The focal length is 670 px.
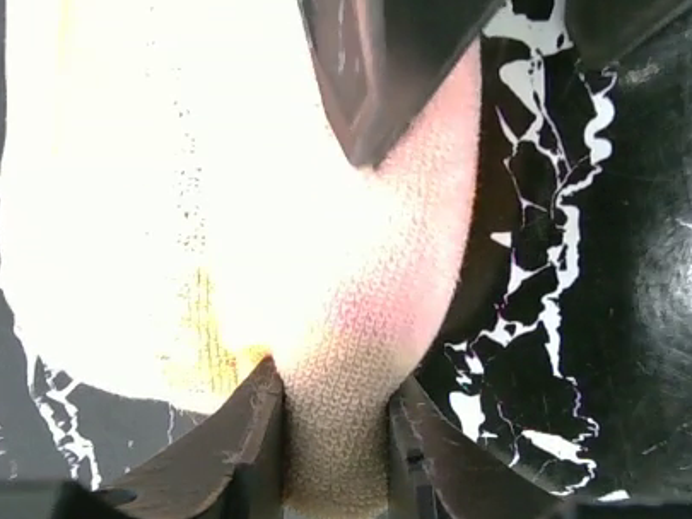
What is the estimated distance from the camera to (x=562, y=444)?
0.479 feet

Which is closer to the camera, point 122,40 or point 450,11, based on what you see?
point 450,11

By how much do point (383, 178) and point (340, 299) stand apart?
0.02 m

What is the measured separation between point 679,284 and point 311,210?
7.7 cm

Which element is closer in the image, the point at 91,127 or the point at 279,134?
the point at 279,134

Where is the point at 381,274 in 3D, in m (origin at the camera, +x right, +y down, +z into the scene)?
(0.006, 0.003, 0.115)

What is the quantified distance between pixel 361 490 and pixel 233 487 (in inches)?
2.07

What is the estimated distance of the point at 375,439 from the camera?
0.12 meters

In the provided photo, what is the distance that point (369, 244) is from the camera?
11.4cm

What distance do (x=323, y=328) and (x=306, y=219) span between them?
0.064 feet

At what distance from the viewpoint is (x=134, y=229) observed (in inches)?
5.98

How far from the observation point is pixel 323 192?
0.12 metres

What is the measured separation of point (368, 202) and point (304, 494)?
0.06 metres

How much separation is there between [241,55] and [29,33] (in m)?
0.07

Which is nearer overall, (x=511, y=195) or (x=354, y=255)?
(x=354, y=255)

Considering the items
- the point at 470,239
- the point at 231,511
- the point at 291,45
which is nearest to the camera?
the point at 231,511

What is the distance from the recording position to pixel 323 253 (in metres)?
0.12

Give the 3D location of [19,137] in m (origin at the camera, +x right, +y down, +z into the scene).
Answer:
(-0.082, -0.031, 0.169)

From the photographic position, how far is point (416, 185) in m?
0.11

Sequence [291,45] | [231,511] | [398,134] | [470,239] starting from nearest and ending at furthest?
[231,511] → [398,134] → [291,45] → [470,239]

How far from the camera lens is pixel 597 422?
0.468 ft

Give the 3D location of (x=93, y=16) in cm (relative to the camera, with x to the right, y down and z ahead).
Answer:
(-5.9, -5.6, 15.7)

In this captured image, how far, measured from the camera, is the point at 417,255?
0.12 metres
